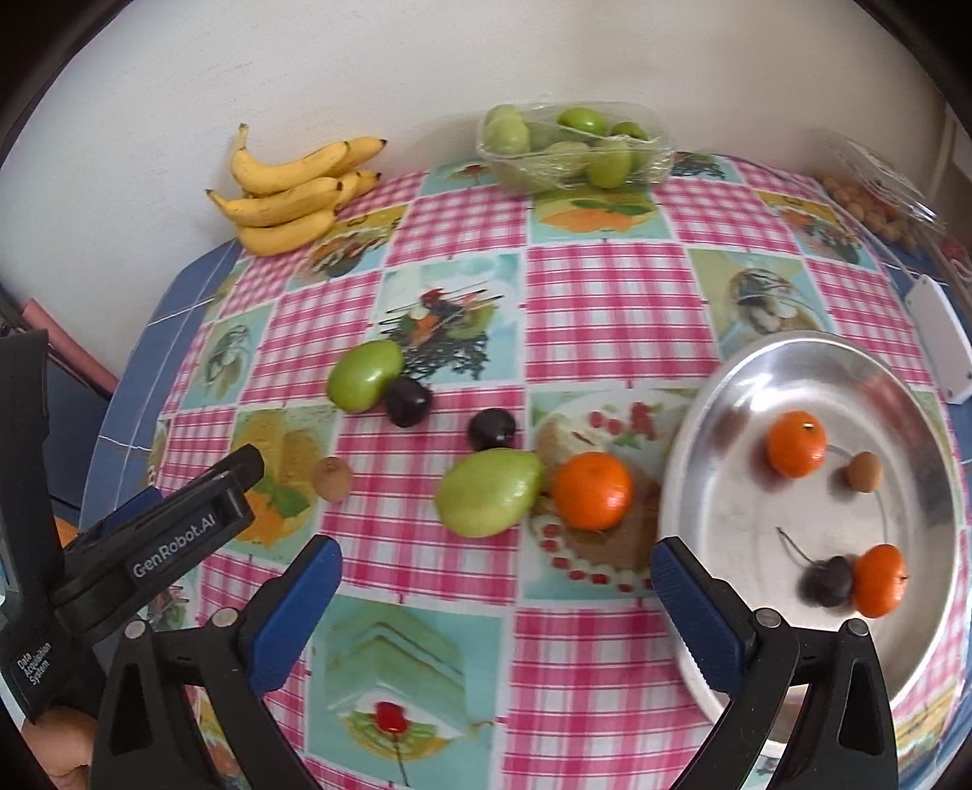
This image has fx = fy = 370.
> If this photo is mirrored horizontally, which side of the brown fruit at pixel (332, 481) will the orange at pixel (592, 489) be on, right or left?
Left.
> Imagine a barrier running down the left edge of the frame. Which would be nearer to it sideways, the green mango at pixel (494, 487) or the brown fruit at pixel (332, 481)?
The brown fruit.
> Which side of centre, left or right, is the only one the part of the silver tray at pixel (723, 500) is absent from?
Left.
